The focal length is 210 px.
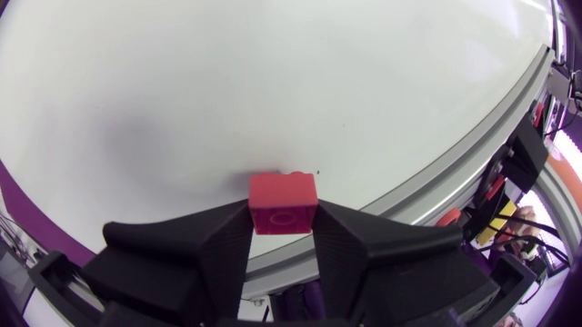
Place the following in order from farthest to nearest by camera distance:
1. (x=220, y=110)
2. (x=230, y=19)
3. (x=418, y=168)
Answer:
(x=418, y=168) > (x=220, y=110) > (x=230, y=19)

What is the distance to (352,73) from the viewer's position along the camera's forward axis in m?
0.097

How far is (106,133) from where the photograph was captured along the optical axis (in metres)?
0.087

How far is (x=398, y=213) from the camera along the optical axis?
14.8 cm

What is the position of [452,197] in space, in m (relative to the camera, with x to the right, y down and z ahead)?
(0.148, 0.043, 0.131)

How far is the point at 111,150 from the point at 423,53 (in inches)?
7.79

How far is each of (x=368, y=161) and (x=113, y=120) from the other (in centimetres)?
16.3

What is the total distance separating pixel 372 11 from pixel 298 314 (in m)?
0.224

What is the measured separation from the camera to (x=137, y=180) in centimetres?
10.9

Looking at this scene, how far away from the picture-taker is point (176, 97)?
0.087 m

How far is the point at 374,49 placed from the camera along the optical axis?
3.57 inches

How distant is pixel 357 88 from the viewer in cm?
10.2

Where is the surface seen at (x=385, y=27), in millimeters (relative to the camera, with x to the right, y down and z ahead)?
(53, -63, 84)

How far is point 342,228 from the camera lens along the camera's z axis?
0.060 metres

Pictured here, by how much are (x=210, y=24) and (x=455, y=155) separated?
0.215 metres

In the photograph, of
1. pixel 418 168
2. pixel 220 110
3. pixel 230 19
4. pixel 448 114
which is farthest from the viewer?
pixel 418 168

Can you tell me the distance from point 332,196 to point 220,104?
104 mm

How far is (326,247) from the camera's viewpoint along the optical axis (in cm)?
7.4

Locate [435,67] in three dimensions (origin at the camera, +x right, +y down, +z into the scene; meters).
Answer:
(0.101, -0.053, 0.101)

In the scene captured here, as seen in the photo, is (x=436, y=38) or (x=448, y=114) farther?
(x=448, y=114)

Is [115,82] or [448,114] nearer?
[115,82]

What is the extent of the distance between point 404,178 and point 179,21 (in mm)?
193
